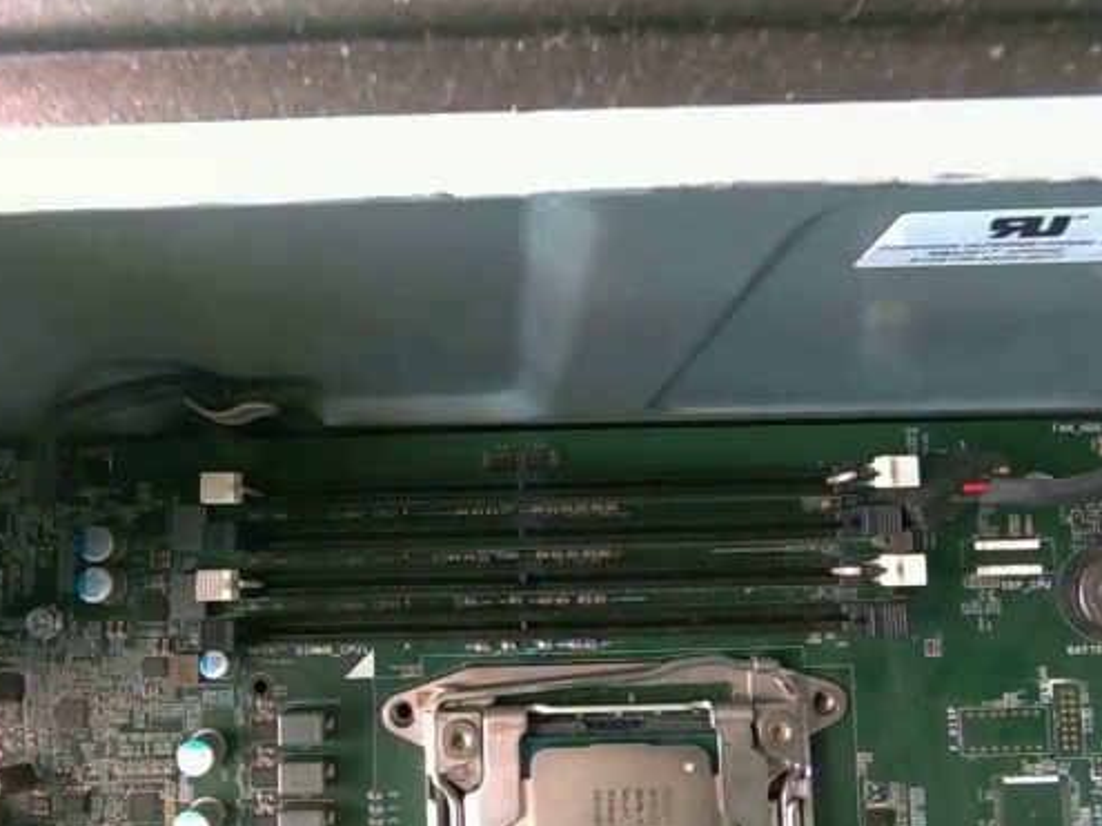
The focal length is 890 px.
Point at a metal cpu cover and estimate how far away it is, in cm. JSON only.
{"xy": [537, 773], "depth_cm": 18.9}
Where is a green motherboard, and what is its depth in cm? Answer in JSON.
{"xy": [1014, 769], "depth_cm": 19.6}
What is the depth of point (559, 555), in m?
0.20
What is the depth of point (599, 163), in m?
0.06
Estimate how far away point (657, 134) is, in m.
0.06
